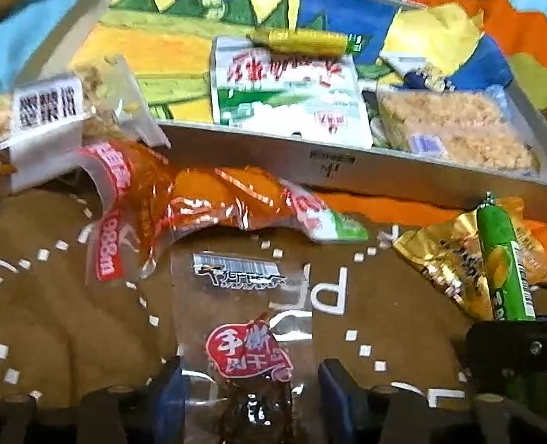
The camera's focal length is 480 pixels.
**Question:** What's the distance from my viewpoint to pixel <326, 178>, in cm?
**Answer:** about 25.8 centimetres

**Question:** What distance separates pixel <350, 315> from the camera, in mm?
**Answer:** about 196 millimetres

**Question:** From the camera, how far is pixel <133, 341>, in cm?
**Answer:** about 16.0 centimetres

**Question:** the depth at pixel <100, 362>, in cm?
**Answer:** about 14.9 centimetres

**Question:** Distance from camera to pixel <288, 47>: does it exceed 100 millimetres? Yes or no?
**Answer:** yes

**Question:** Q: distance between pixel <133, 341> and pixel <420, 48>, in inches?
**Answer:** about 14.9 inches

